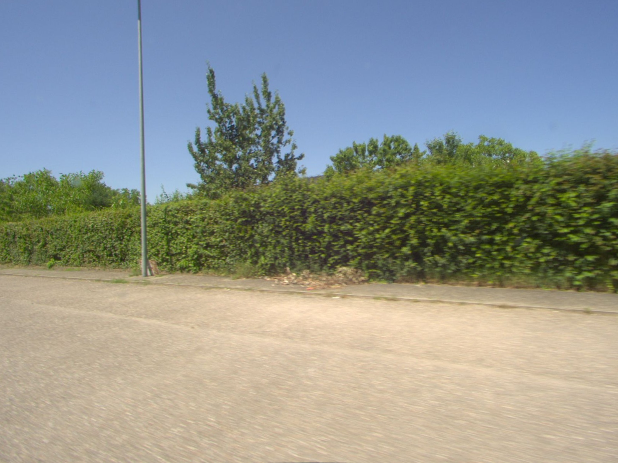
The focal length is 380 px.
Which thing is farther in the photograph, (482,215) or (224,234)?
(224,234)

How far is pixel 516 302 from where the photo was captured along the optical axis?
19.8 ft

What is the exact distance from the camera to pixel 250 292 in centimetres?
834

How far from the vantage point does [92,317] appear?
6.78 meters

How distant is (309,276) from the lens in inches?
369

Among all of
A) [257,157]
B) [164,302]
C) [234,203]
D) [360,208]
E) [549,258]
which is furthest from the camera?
[257,157]

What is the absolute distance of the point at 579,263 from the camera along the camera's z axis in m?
6.56

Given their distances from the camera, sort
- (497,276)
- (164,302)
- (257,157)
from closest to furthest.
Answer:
(497,276) < (164,302) < (257,157)

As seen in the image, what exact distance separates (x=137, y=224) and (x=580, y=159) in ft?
41.3

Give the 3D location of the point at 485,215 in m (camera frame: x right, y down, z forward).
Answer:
(3.49, -0.30, 7.48)

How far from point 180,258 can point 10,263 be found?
13.2 meters

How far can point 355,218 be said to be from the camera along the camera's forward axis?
8705 mm

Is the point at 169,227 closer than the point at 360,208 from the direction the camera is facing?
No

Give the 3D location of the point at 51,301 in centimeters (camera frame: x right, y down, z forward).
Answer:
(-587, 154, 867)

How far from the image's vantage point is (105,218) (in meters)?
14.1

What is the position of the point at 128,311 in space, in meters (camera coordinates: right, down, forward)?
(-3.41, 1.45, 7.14)

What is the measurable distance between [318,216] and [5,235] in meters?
18.3

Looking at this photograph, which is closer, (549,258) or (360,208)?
(549,258)

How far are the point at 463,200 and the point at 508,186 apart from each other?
2.76 feet

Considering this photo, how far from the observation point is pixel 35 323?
21.4 feet

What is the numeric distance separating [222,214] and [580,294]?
27.9 ft

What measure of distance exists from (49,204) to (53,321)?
15.6 m

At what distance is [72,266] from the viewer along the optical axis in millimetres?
15652
